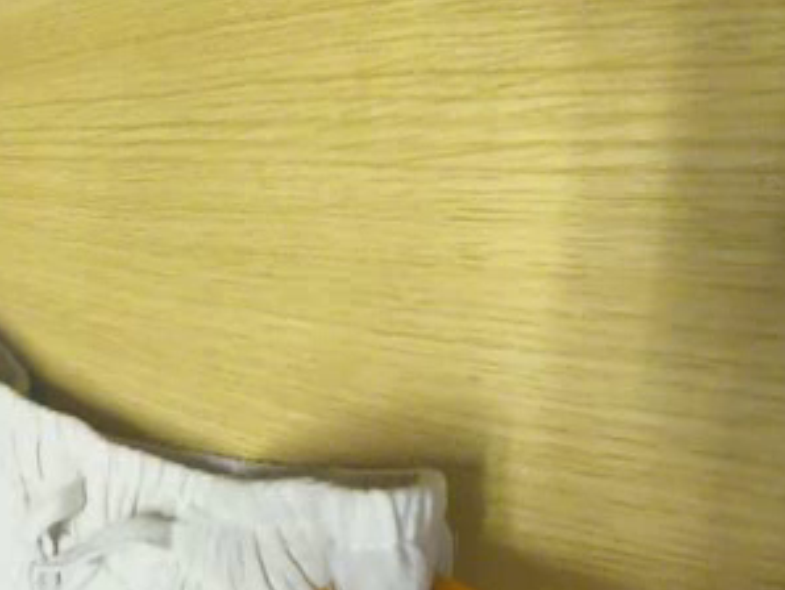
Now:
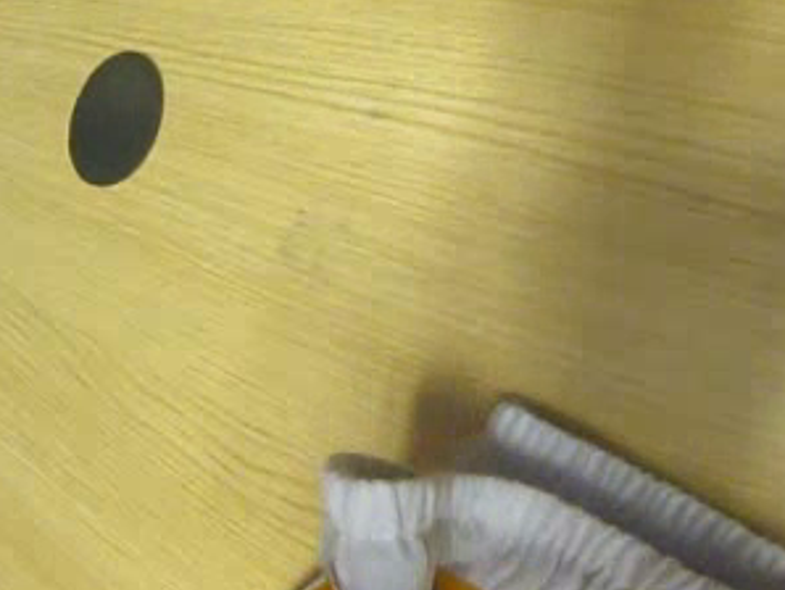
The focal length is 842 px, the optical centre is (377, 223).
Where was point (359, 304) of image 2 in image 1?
out of view
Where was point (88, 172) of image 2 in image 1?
out of view
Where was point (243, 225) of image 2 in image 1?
out of view
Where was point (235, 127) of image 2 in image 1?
out of view
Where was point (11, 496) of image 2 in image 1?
out of view
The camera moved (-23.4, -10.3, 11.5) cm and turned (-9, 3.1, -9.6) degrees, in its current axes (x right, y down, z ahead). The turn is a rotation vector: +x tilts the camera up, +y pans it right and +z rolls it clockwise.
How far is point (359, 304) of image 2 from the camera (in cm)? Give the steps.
In image 1: out of view, so can't triangulate
Depth ≈ 24.4 cm
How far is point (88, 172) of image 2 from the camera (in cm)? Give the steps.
In image 1: out of view, so can't triangulate
Depth ≈ 32.3 cm
